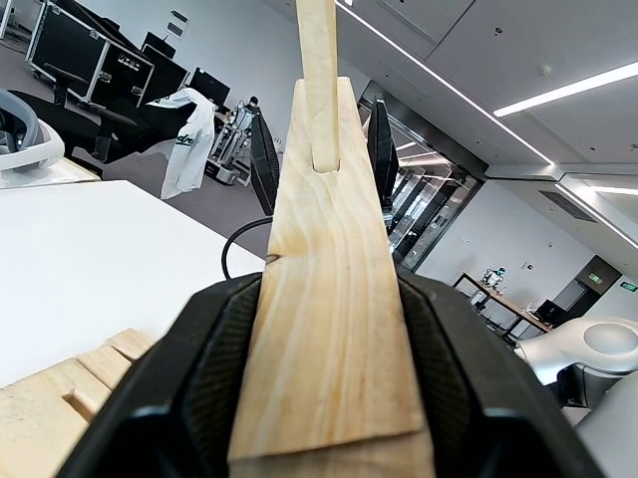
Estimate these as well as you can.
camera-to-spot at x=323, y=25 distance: 92mm.
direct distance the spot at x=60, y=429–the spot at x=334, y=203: 279mm.
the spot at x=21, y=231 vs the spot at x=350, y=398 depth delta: 342mm.
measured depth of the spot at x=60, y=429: 225mm.
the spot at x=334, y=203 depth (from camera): 105mm.
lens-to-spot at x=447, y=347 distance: 59mm.
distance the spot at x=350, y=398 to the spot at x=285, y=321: 24mm.
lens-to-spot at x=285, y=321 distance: 76mm.
